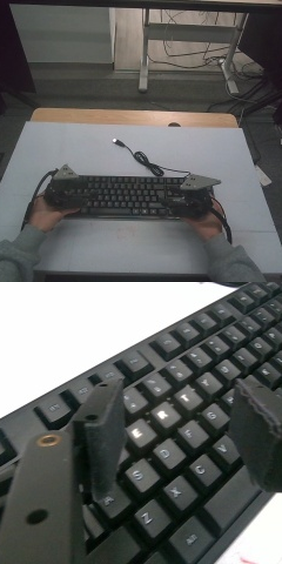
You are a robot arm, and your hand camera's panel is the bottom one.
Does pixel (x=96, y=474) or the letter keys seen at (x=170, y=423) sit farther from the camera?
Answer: the letter keys seen at (x=170, y=423)
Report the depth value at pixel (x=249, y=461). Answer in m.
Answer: 0.091 m
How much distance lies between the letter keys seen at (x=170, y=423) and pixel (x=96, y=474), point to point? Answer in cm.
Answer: 6.9 cm
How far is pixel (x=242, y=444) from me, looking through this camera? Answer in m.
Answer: 0.097 m
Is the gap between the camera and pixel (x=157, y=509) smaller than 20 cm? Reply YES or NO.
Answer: YES
